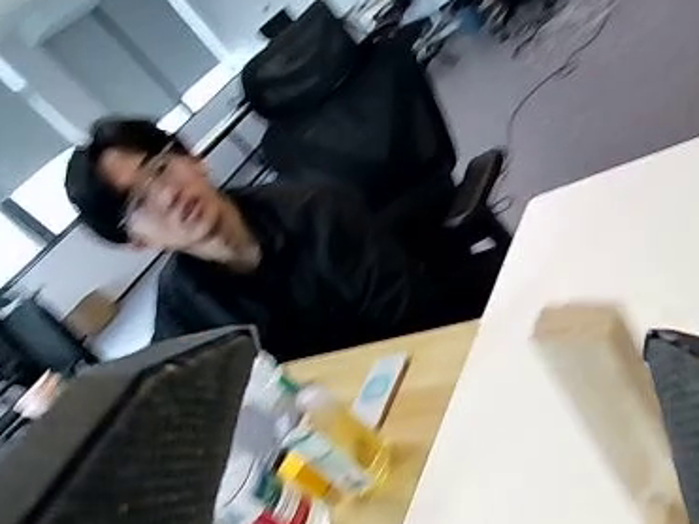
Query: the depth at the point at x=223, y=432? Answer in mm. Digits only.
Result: 88
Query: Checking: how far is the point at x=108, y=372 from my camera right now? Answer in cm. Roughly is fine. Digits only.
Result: 8
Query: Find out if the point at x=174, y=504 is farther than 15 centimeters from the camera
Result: No.
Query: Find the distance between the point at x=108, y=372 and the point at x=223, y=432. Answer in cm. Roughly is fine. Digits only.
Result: 2
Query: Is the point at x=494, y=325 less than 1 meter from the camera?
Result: Yes.
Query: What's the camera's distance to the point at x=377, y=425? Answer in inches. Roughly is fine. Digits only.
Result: 27
